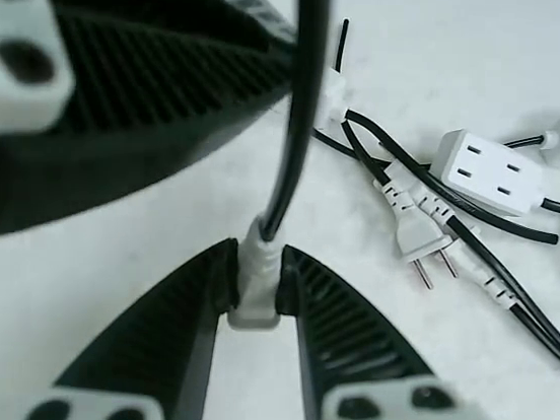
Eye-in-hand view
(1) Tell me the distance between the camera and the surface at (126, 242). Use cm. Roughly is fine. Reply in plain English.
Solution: The camera is 21 centimetres from the surface at (126, 242).
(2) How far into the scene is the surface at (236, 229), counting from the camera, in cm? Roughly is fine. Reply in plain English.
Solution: Somewhere near 22 centimetres.
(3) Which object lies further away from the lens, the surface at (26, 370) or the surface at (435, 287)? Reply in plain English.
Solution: The surface at (435, 287) sits farther back.
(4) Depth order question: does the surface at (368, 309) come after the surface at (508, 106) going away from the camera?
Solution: no
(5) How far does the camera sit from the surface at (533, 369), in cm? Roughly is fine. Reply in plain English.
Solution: Close to 20 centimetres.
